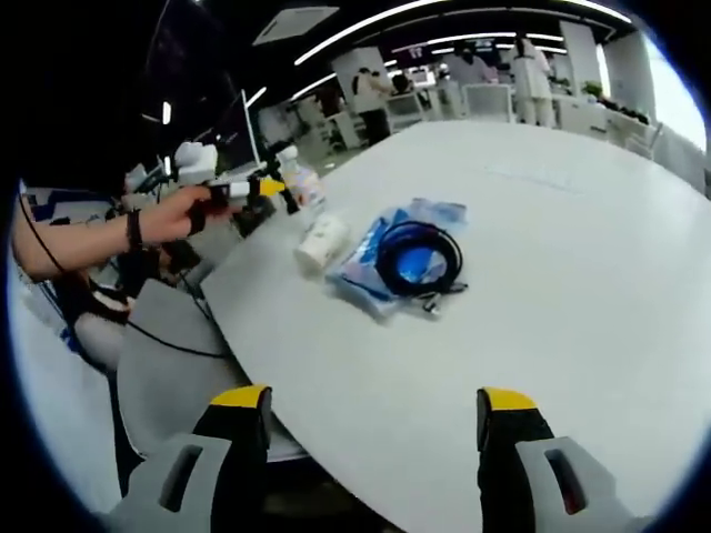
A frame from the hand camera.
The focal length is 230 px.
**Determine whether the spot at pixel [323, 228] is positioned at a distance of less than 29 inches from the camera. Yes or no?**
Yes.

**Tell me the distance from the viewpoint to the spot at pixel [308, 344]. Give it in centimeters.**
27.6 centimeters from the camera.

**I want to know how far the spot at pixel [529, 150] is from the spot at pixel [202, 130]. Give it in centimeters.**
The distance is about 508.7 centimeters.

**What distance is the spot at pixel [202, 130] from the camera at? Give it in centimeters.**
Its depth is about 299.8 centimeters.

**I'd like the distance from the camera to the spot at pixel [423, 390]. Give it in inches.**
7.7 inches.

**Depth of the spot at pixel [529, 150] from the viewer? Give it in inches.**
I'd estimate 18.5 inches.

